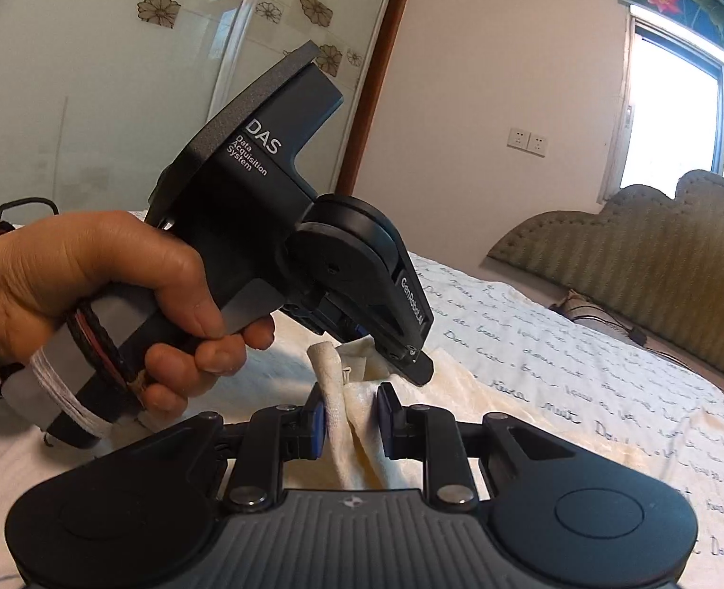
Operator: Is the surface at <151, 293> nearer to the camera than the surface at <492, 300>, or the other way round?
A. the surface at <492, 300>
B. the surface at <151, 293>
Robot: B
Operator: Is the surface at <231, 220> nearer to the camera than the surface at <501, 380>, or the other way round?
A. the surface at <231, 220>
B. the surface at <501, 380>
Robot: A
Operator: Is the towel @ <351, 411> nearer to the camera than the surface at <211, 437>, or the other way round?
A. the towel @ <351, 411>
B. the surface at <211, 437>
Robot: B
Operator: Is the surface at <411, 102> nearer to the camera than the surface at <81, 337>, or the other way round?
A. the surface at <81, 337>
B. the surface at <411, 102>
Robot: A
